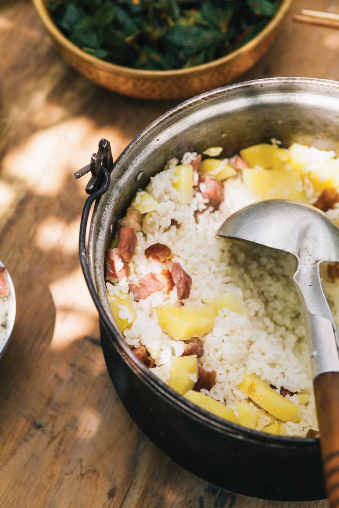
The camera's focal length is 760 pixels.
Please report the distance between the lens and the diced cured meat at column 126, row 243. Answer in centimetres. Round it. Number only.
49
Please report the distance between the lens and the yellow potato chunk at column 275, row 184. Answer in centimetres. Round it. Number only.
53
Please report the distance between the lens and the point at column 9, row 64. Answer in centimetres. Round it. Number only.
63
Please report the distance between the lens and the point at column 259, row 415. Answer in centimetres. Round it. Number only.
47
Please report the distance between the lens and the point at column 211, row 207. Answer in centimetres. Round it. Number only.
53
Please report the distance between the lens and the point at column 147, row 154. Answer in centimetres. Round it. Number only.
49
